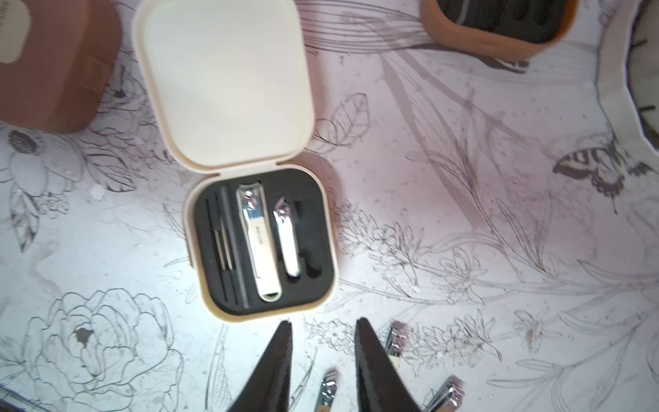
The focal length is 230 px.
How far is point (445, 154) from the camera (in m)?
0.187
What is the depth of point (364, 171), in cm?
18.7
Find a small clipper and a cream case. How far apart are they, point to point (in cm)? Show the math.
Small clipper: at (250, 193), depth ≈ 17.2 cm
Cream case: at (220, 52), depth ≈ 16.6 cm
Difference across the image ≈ 9.7 cm
Depth difference = 17.2 − 16.6 = 0.6 cm
Straight-line distance = √(difference across the image² + depth difference²) = √(9.7² + 0.6²) = 9.7 cm
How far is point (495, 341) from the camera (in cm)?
19.9
